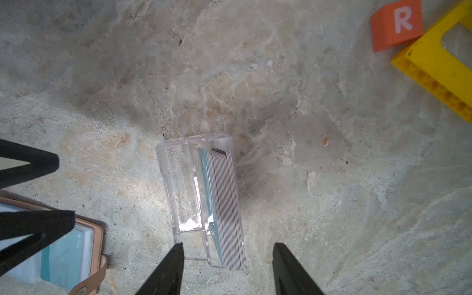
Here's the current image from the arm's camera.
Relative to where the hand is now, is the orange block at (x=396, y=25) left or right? Right.
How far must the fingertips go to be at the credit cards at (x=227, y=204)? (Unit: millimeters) Around 33 mm.
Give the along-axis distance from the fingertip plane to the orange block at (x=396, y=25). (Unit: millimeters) Around 111 mm.
